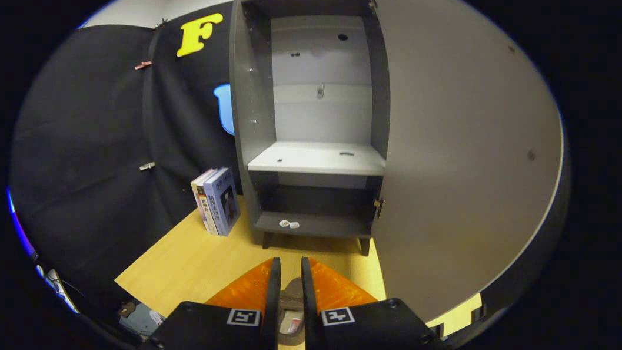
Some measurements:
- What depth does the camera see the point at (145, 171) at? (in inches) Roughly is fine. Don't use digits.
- Twenty-nine inches
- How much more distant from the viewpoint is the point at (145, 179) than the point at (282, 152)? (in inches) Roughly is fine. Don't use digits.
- Seven inches
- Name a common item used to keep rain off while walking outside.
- An umbrella
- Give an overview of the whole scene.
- A wide-angle view shows an open cabinet with a white shelf and a dark shelf below it, standing on a light wooden surface. Some books stand to its left in front of black fabric, which has a yellow letter F and a blue letter on it. A gripper with orange fingers reaches in from the bottom of the view.
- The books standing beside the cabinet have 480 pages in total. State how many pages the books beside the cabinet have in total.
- They have 480 pages in total.
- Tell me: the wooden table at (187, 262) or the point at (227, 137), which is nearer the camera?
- The wooden table at (187, 262)
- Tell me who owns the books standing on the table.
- I can't tell who owns the books from the photo.
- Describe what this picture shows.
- A gripper with orange fingers faces an open, mostly empty dark grey cabinet standing on a light wooden surface, with a few books beside it.
